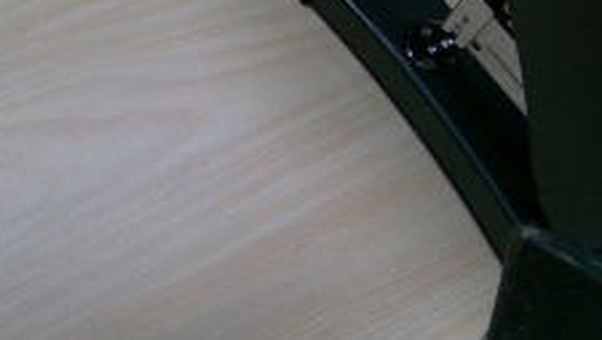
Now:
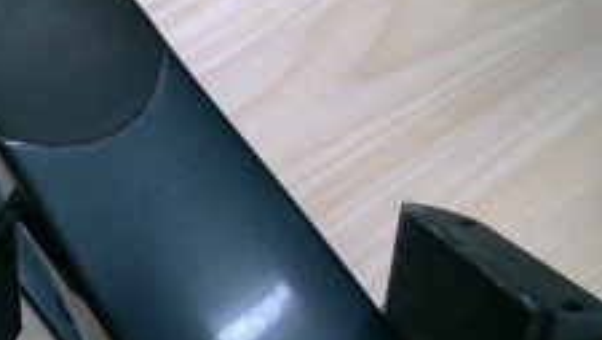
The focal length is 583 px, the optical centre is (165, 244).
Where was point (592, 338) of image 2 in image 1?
on the gripper
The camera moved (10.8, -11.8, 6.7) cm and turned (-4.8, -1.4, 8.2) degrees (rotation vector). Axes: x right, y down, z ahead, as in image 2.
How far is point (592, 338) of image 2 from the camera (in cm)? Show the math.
Match in image 1: it moves with the camera, so can't triangulate
Estimated depth: about 6.7 cm
